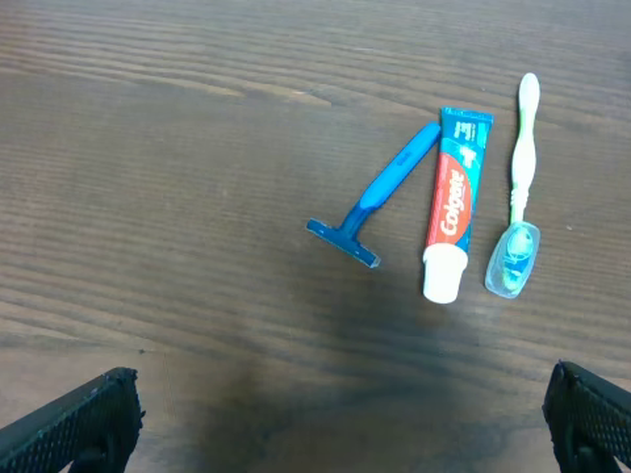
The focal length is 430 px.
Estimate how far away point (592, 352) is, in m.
0.20
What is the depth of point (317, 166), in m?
0.26
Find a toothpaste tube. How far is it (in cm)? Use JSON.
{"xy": [467, 125], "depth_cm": 27.1}
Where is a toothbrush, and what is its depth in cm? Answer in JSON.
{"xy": [529, 90], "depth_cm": 29.8}
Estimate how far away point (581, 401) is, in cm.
8.2
